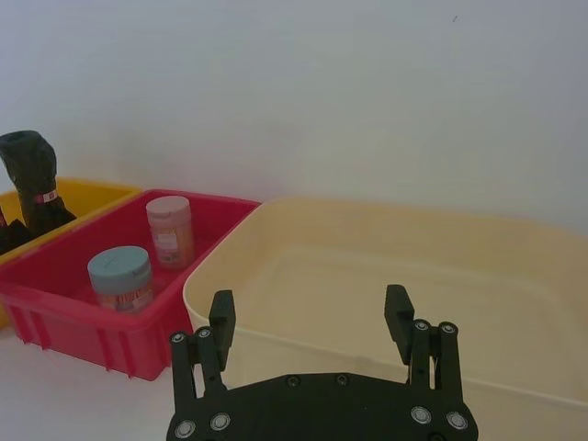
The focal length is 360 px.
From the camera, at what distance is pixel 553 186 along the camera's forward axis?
38.7 centimetres

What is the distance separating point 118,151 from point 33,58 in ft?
0.534

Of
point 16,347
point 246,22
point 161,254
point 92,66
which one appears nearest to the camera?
point 16,347

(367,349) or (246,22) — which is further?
(246,22)

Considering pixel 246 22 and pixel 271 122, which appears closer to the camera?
pixel 246 22

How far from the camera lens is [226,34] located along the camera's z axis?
41.1 centimetres

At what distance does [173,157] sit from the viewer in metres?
0.503

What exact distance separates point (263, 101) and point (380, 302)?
10.67 inches

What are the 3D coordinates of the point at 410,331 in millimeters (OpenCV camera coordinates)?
(47, 46, 149)

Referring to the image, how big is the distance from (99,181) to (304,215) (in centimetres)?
32.4

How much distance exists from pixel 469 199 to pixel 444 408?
1.167 feet

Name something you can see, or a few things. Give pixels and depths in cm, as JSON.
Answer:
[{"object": "garbage bag", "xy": [30, 171], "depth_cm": 40.5}]

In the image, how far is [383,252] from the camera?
45.6 centimetres

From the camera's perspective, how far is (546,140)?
0.368 meters

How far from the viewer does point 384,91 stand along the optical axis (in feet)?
1.270

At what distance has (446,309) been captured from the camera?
1.258 ft

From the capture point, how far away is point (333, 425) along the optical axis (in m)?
0.099

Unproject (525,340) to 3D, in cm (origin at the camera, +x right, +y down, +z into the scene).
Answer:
(22.0, 11.5, 34.3)
